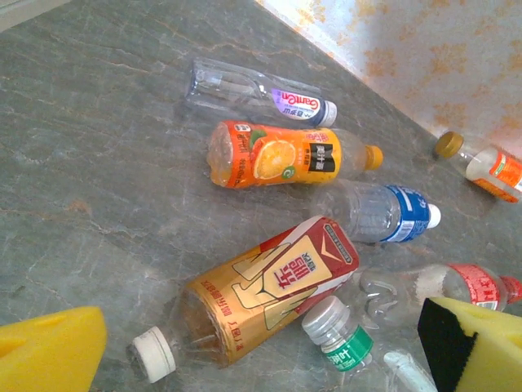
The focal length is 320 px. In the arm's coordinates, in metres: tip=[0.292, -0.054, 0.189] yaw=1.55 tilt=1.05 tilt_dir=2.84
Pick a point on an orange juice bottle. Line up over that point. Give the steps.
Orange juice bottle: at (249, 154)
Spot straight below the gripper: (169, 351)
Error right in the picture ≈ 0.045 m
Error up in the picture ≈ 0.158 m
Picture right, in the arm's axes = (cos(yaw), sin(yaw)) = (cos(1.55), sin(1.55)) = (0.021, 1.000)
Picture up, in the arm's axes = (-sin(yaw), cos(yaw)) = (-1.000, 0.021)
Move = error right × picture right + error up × picture up = 0.045 × (0.021, 1.000) + 0.158 × (-1.000, 0.021) = (-0.157, 0.048) m
Target = tip + move = (0.292, -0.054) + (-0.157, 0.048) = (0.135, -0.006) m
Distance to move = √((-0.157)² + 0.048²) = 0.164 m
Lined up already (within 0.02 m)? 0.164 ≥ 0.02, so no
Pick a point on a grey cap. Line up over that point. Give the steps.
Grey cap: at (323, 322)
Spot straight below the gripper: (169, 351)
Error right in the picture ≈ 0.119 m
Error up in the picture ≈ 0.026 m
Picture right, in the arm's axes = (cos(yaw), sin(yaw)) = (cos(1.55), sin(1.55)) = (0.021, 1.000)
Picture up, in the arm's axes = (-sin(yaw), cos(yaw)) = (-1.000, 0.021)
Move = error right × picture right + error up × picture up = 0.119 × (0.021, 1.000) + 0.026 × (-1.000, 0.021) = (-0.024, 0.120) m
Target = tip + move = (0.292, -0.054) + (-0.024, 0.120) = (0.268, 0.066) m
Distance to move = √((-0.024)² + 0.120²) = 0.122 m
Lined up already (within 0.02 m)? 0.122 ≥ 0.02, so no
